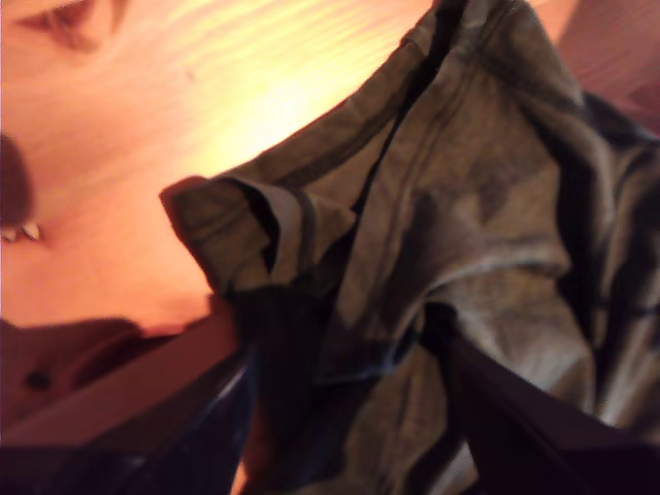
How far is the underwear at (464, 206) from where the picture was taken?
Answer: 157mm.
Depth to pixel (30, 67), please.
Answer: 119mm.
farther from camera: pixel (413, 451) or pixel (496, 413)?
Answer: Pixel (413, 451).
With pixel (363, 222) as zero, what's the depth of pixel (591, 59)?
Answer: 37mm.
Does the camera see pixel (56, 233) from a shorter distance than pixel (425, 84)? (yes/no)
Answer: Yes.
